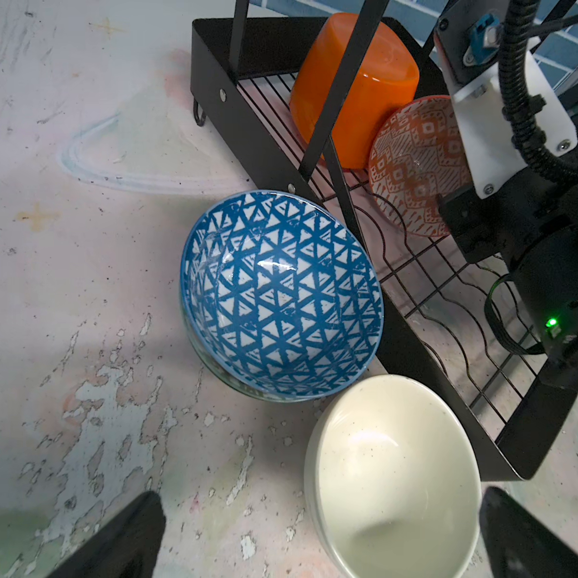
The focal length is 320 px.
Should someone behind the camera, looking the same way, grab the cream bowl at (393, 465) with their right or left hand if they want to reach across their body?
left
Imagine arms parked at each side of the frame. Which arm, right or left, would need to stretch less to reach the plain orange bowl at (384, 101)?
right
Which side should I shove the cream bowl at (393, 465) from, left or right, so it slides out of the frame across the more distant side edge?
right
